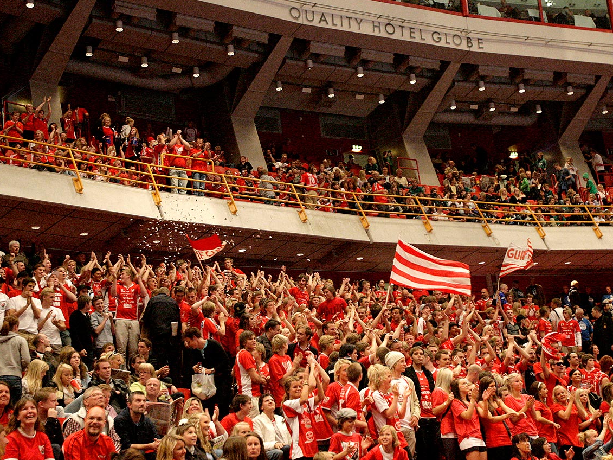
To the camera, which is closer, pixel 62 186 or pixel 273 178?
pixel 62 186

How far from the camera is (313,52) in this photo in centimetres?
2194

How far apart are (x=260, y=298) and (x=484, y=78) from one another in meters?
15.7

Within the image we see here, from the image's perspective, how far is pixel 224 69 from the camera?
74.5ft

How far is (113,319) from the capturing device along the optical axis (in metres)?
10.7

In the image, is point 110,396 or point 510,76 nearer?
point 110,396

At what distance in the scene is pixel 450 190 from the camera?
22.0m

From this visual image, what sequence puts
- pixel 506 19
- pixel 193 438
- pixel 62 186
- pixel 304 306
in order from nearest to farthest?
1. pixel 193 438
2. pixel 304 306
3. pixel 62 186
4. pixel 506 19

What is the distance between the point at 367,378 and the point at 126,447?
3.01 meters

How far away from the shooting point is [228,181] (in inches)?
757

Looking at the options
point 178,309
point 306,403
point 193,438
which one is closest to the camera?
point 193,438

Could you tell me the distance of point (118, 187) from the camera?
1618 centimetres

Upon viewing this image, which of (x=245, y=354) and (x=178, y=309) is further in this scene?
(x=178, y=309)

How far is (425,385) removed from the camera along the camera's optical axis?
8907 mm

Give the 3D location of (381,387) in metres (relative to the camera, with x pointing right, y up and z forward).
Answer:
(0.77, -1.61, 7.86)

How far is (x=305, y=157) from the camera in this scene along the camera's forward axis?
26.1 metres

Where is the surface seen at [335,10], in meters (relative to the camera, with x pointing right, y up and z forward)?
(0.82, 6.12, 21.33)

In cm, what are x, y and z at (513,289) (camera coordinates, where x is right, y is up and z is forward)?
(564, -164, 2071)

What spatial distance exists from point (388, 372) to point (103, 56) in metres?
16.5

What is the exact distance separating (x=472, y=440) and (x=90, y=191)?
10188mm

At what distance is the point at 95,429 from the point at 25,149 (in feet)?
33.2

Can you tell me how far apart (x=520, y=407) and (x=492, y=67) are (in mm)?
17437

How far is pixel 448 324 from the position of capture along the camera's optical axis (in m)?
12.4
